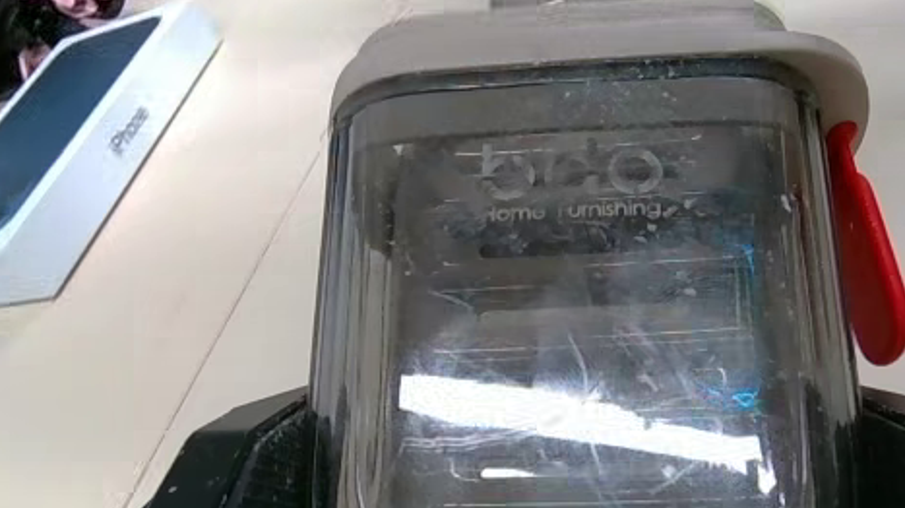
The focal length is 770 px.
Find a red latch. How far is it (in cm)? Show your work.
Position in the image: (871, 262)
Edges: (827, 141), (894, 360)
Apparent span = √((894 - 827)² + (360 - 141)²) = 229 px
Actual span ≈ 3.0 cm
Distance from the camera = focal length × actual span / apparent span = 770 × 3.0 / 229 = 10.1 cm
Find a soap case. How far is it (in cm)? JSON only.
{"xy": [584, 386], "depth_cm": 8.9}
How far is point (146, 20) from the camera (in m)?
0.381
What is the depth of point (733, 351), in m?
0.086
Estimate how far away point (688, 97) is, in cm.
9.3
